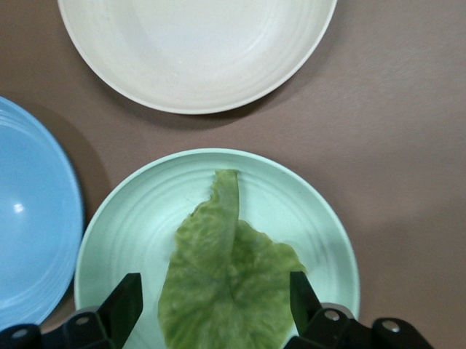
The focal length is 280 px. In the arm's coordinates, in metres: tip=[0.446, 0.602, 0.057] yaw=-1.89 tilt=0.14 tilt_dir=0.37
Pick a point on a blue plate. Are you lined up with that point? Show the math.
Blue plate: pixel (41, 201)
Going straight down, the gripper lands at: (222, 262)
Error right in the picture ≈ -0.140 m
Error up in the picture ≈ 0.041 m
Picture right, in the arm's axes = (cos(yaw), sin(yaw)) = (cos(-1.89), sin(-1.89)) = (-0.314, -0.949)
Picture up, in the arm's axes = (-sin(yaw), cos(yaw)) = (0.949, -0.314)
Move = error right × picture right + error up × picture up = -0.140 × (-0.314, -0.949) + 0.041 × (0.949, -0.314) = (0.083, 0.120) m
Goal = tip + move = (0.446, 0.602) + (0.083, 0.120) = (0.529, 0.722) m
Length of the move = √(0.083² + 0.120²) = 0.146 m
Lined up (within 0.02 m)? 0.146 ≥ 0.02, so no
